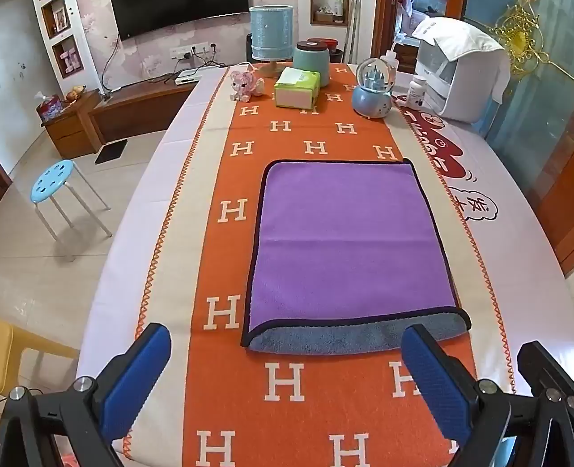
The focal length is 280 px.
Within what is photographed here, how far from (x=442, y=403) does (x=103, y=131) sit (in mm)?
2654

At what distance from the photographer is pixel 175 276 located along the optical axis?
1.203 ft

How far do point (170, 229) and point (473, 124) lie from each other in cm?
87.5

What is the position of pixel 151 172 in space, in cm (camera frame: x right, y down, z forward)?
(-28.0, -12.9, 51.5)

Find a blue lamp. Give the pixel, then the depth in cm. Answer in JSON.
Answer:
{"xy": [271, 34], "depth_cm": 67.5}

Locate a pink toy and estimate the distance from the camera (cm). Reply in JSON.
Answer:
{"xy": [245, 85], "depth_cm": 65.6}

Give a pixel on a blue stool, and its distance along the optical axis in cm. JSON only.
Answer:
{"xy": [54, 182], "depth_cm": 98.9}

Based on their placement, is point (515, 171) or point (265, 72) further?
point (265, 72)

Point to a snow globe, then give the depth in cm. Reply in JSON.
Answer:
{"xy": [374, 90], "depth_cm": 57.5}

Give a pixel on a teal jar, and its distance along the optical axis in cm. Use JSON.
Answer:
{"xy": [312, 58], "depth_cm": 65.5}

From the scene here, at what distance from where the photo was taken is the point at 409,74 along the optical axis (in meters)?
0.889

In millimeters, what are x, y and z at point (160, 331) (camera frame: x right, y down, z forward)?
(-50, 38, 96)

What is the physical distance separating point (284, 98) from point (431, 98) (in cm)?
45.5

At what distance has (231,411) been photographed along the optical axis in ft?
0.846

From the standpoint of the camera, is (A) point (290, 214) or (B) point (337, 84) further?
(B) point (337, 84)

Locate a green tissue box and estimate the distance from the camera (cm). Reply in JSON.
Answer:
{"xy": [297, 88], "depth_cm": 60.7}

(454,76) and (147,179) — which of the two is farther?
(454,76)

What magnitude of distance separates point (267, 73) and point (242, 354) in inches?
33.06

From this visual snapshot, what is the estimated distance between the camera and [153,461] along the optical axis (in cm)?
20.9

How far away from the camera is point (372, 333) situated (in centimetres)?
29.9

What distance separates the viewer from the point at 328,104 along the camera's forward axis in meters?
0.668

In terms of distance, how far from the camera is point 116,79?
73.59 inches

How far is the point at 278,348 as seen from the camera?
289mm
